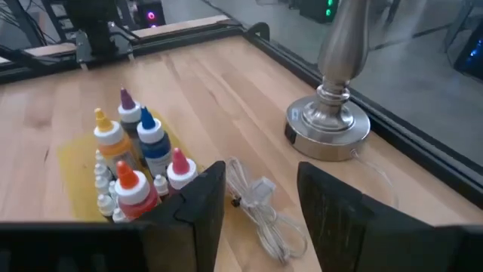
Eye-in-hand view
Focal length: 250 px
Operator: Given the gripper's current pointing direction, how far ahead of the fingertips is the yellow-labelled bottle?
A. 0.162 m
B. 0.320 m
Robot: A.
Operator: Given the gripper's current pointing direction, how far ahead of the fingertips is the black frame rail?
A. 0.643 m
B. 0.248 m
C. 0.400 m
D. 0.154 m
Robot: B.
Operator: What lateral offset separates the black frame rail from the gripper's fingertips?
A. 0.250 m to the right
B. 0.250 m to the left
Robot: A.
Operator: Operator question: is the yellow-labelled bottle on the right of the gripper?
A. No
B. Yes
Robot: A.
